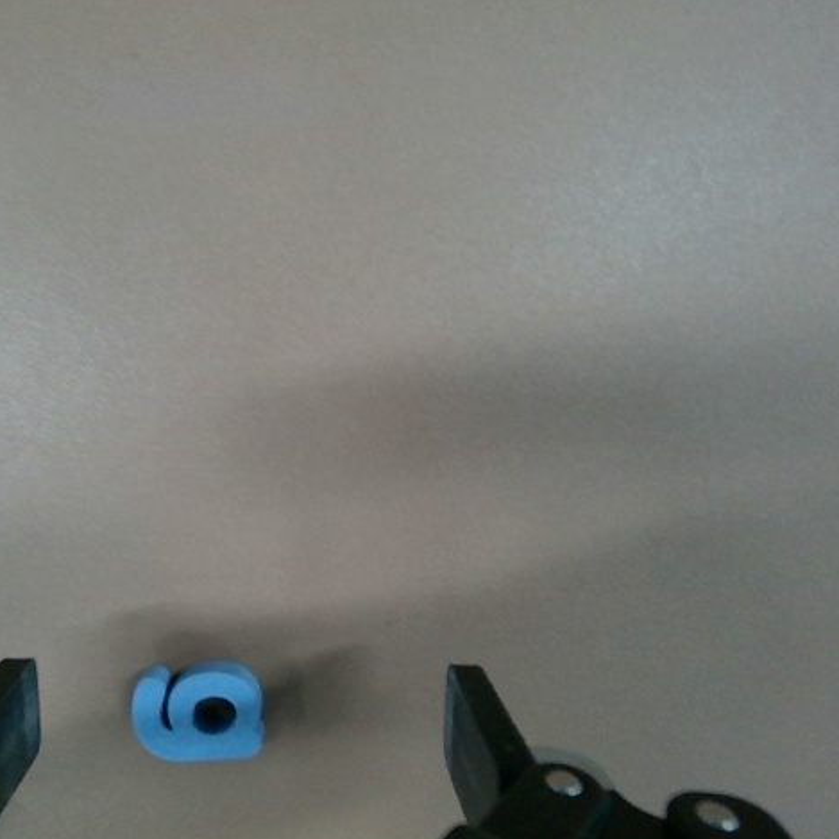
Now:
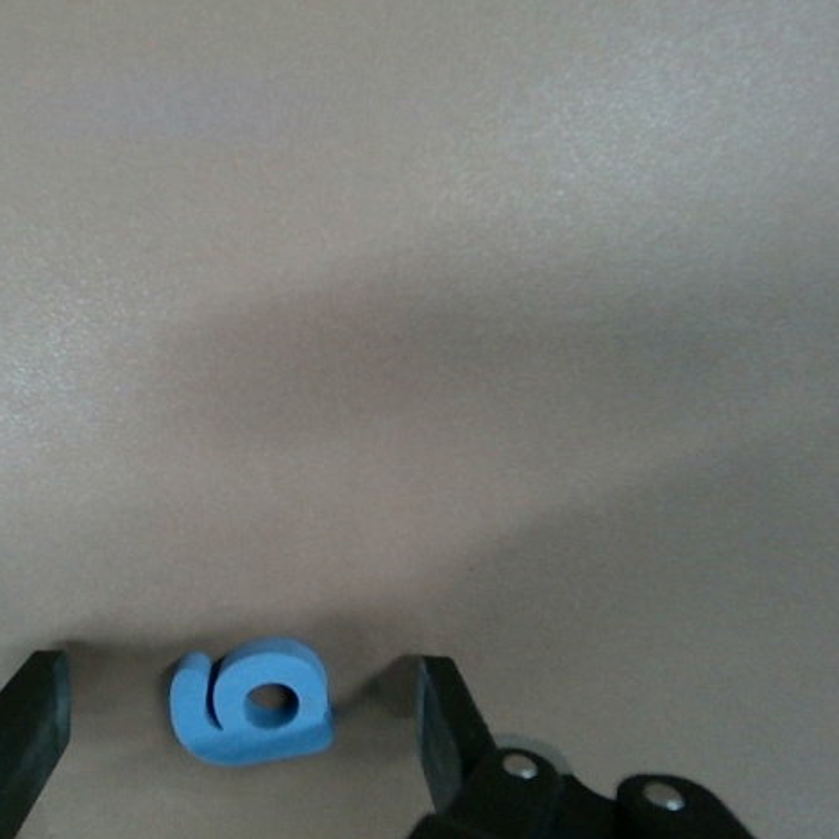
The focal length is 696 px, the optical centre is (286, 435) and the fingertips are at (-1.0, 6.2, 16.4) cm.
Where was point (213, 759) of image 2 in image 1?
[166, 755]
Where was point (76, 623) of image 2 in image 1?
[46, 632]
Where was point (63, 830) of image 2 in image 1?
[9, 824]
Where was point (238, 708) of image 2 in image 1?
[187, 714]
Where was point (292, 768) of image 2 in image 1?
[227, 769]
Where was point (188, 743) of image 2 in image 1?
[145, 740]
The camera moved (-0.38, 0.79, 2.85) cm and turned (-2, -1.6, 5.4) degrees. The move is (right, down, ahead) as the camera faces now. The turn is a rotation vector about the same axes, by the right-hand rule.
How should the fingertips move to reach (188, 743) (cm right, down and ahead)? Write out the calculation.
Match in image 1: (145, 740)
Lens distortion: small, but the parallax is too slight for a reliable depth
Depth ~ 14.4 cm
Right of the camera = (x - centre x) * depth / focal length = (188 - 286) * 14.4 / 696 = -2.0 cm
Down from the camera = (y - centre y) * depth / focal length = (743 - 435) * 14.4 / 696 = 6.4 cm
Offset = (right, down, depth) - fingertips = (-2.0, 6.4, 14.4) - (-1.0, 6.2, 16.4) = (-1.0, 0.2, -2.0) cm
Between the fingers? yes
